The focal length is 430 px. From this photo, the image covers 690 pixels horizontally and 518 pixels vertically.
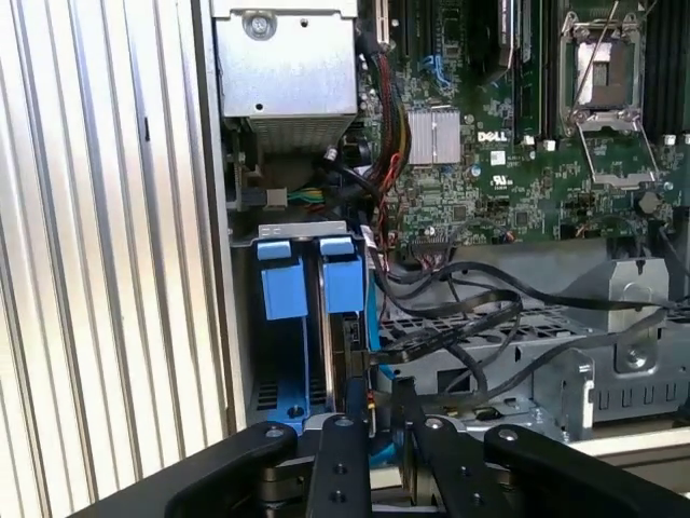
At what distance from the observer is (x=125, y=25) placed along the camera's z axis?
325 mm

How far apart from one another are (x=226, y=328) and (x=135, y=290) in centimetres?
18.6

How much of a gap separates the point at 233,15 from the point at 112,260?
0.233 metres

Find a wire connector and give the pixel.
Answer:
[369,403]

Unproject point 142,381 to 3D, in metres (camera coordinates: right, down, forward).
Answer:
(-0.168, 0.097, 0.353)

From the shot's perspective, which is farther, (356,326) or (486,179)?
(486,179)

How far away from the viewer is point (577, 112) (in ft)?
1.207

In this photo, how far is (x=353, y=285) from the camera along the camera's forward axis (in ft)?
0.722

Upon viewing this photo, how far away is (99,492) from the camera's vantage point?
0.355m

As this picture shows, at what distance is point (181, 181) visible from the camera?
34.5 centimetres

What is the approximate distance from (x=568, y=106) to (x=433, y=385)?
0.270 metres

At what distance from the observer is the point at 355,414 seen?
0.404 ft

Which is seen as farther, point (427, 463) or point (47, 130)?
point (47, 130)

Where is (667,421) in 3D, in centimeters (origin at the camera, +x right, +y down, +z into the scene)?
(25.1, 12.2, 32.8)

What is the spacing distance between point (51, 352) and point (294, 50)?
12.13 inches

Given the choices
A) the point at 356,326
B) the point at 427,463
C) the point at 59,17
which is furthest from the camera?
the point at 59,17

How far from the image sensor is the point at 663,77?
0.377m

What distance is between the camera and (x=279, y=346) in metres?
0.346
